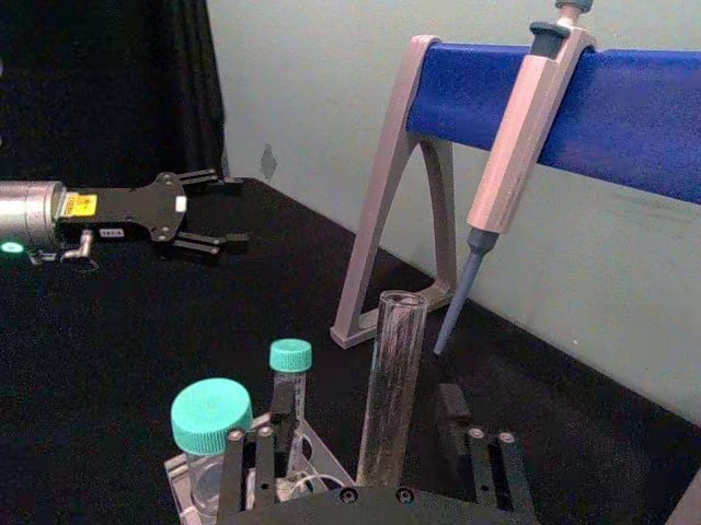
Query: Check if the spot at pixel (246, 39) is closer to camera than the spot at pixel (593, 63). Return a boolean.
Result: False
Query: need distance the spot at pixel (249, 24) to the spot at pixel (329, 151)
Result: 294 mm.
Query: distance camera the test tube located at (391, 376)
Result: 160 mm.
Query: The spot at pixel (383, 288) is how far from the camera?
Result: 514 mm.
